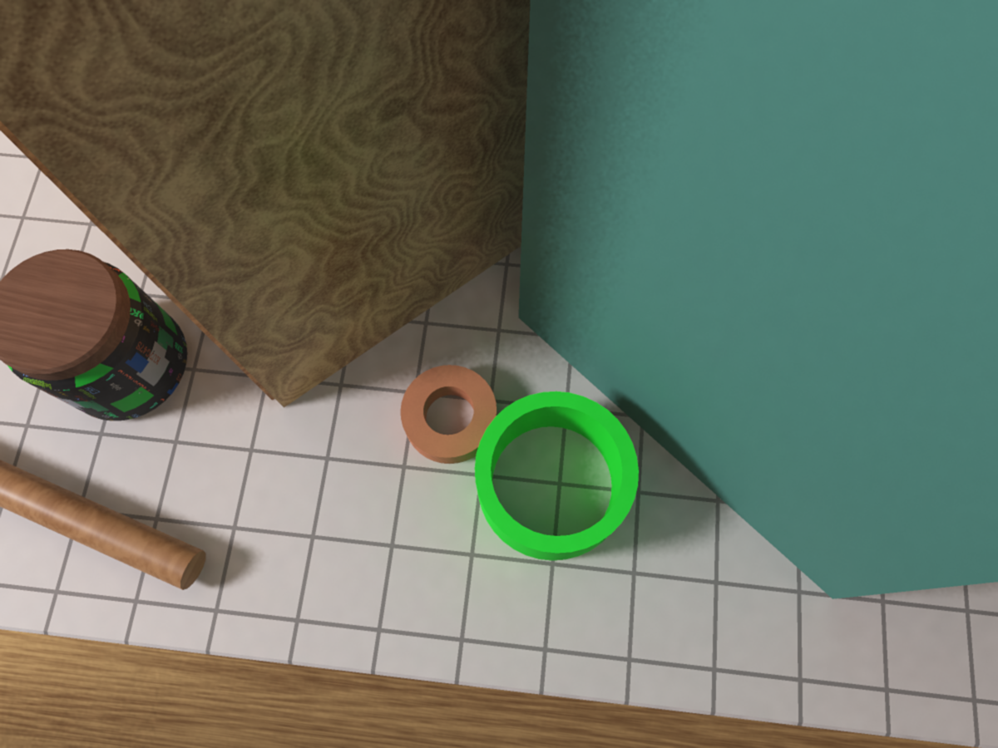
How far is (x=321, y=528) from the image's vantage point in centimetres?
48.5

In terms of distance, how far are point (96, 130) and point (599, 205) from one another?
0.627 ft

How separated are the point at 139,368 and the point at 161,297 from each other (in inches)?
3.61

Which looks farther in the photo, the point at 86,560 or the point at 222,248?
the point at 86,560

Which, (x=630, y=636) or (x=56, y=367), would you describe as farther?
(x=630, y=636)

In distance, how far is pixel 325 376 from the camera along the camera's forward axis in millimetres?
513

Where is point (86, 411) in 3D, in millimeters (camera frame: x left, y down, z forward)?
(258, 24, 484)

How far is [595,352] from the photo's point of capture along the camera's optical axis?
46.6 cm

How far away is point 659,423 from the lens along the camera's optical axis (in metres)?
0.471

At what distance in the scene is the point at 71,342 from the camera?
0.425m

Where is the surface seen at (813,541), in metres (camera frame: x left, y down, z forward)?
(-0.173, 0.092, 0.424)

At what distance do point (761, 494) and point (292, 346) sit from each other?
28.0cm

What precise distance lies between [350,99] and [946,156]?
0.218m

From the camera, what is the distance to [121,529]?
461 millimetres

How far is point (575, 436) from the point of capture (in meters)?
0.502

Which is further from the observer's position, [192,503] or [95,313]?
[192,503]

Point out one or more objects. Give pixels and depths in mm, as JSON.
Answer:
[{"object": "jar", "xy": [89, 336], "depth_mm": 426}]

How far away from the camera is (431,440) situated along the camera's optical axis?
0.482m
